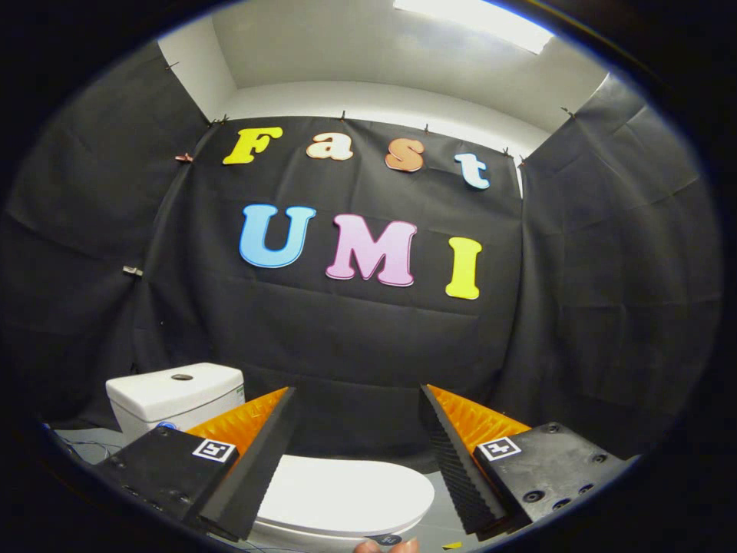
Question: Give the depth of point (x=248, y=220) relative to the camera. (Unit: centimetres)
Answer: 93.7 centimetres

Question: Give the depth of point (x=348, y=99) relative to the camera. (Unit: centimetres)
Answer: 117.8 centimetres

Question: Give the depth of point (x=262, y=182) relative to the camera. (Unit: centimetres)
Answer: 98.5 centimetres

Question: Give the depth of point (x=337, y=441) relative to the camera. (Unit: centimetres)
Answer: 83.2 centimetres

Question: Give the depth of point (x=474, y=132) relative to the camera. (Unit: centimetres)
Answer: 123.7 centimetres

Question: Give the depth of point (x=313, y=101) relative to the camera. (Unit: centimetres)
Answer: 114.6 centimetres

